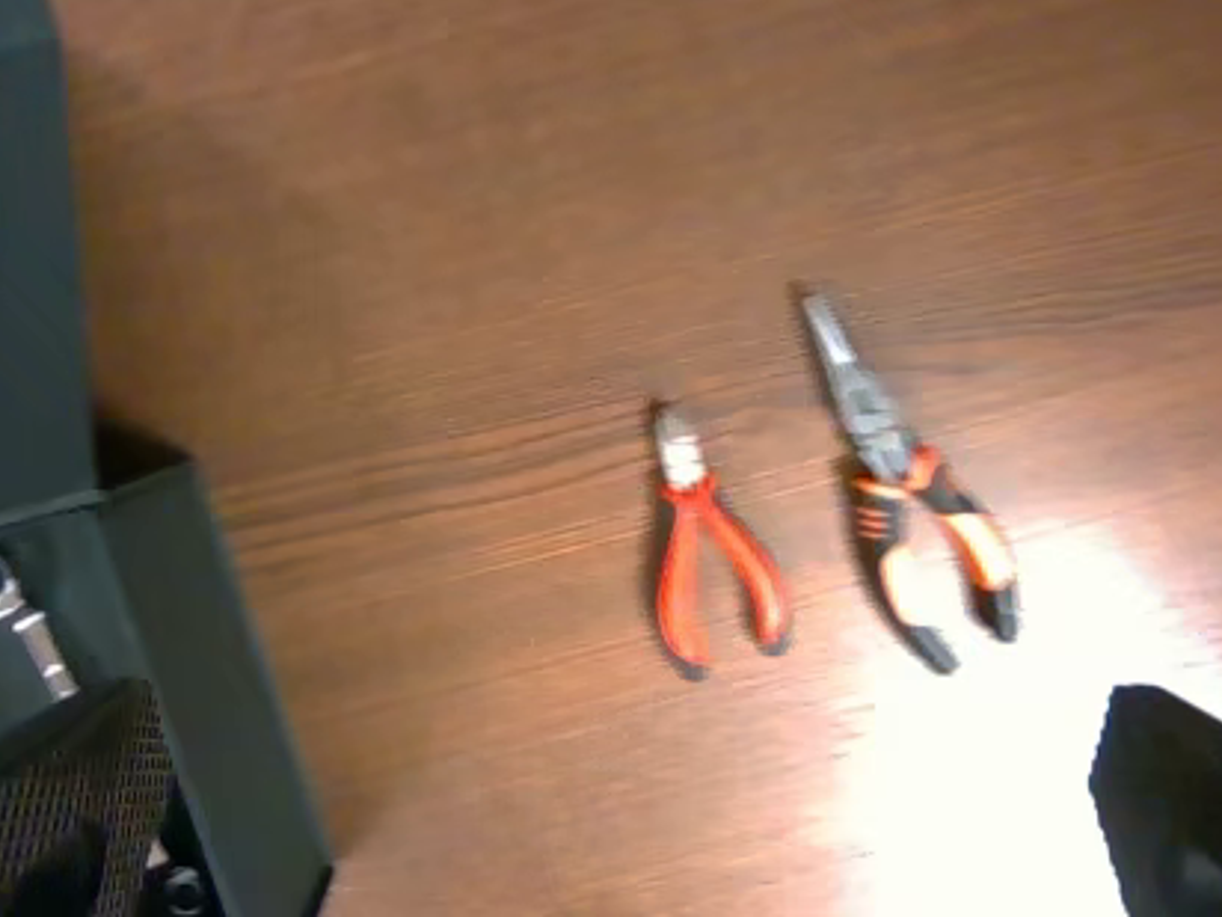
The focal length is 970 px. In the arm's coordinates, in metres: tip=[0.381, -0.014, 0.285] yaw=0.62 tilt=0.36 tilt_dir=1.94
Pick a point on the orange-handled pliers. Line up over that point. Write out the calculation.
Orange-handled pliers: at (692, 503)
Spot straight below the gripper: (565, 410)
Error right in the picture ≈ 0.050 m
Error up in the picture ≈ -0.036 m
Picture right, in the arm's axes = (cos(yaw), sin(yaw)) = (cos(0.62), sin(0.62)) = (0.814, 0.581)
Picture up, in the arm's axes = (-sin(yaw), cos(yaw)) = (-0.581, 0.814)
Move = error right · picture right + error up · picture up = 0.050 · (0.814, 0.581) + (-0.036) · (-0.581, 0.814) = (0.062, 0.000) m
Goal = tip + move = (0.381, -0.014) + (0.062, 0.000) = (0.443, -0.014) m
Distance to move = √(0.062² + 0.000²) = 0.062 m
Lined up before moving (within 0.02 m)? 0.062 ≥ 0.02, so no
